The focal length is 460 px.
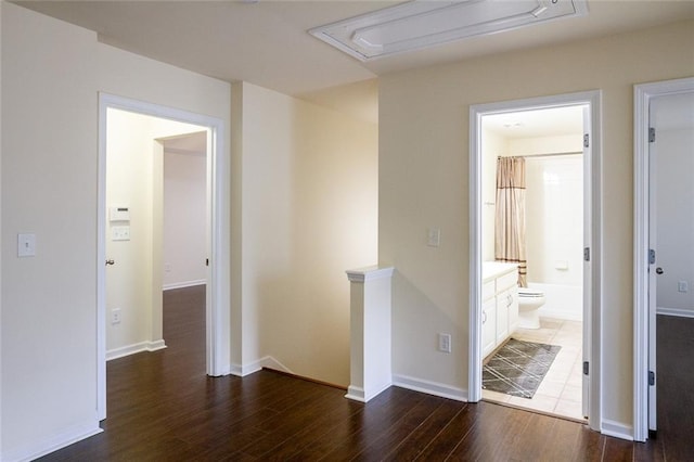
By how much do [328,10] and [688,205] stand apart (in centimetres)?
583

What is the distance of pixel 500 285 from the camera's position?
4.57 m

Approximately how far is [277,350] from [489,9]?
10.7 feet

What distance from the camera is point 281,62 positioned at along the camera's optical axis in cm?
334

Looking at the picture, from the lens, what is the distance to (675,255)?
600cm

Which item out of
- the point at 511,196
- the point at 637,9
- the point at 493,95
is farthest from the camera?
the point at 511,196

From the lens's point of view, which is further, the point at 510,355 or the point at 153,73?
the point at 510,355

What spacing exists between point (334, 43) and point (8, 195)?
2.06m

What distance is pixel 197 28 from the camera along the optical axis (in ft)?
8.94

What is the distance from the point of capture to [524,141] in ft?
20.8

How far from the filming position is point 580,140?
6000 millimetres

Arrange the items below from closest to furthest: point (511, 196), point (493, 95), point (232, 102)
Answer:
point (493, 95), point (232, 102), point (511, 196)

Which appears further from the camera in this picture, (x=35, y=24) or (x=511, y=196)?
(x=511, y=196)

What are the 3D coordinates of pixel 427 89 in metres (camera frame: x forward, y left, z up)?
(3.46, -0.61, 1.07)

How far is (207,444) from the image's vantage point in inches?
105

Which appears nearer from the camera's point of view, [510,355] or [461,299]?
[461,299]

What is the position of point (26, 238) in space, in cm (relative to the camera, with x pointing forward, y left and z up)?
(248, 174, -4)

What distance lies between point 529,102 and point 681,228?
439cm

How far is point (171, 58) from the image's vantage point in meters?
3.26

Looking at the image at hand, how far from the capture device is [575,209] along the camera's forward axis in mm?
6125

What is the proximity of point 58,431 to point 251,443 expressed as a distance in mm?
1097

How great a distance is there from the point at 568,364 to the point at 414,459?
7.87ft

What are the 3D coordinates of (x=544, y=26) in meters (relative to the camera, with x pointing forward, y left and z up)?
(2.65, -1.15, 1.19)
